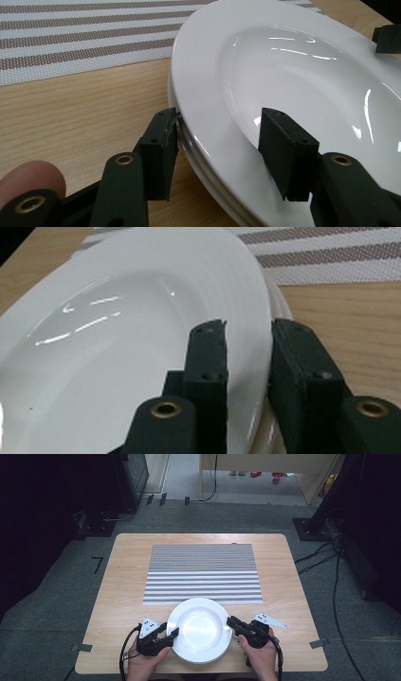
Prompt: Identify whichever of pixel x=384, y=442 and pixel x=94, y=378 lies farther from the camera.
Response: pixel x=94, y=378

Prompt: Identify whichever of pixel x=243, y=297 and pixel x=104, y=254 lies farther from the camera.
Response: pixel x=104, y=254

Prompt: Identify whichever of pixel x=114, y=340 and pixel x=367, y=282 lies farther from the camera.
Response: pixel x=114, y=340

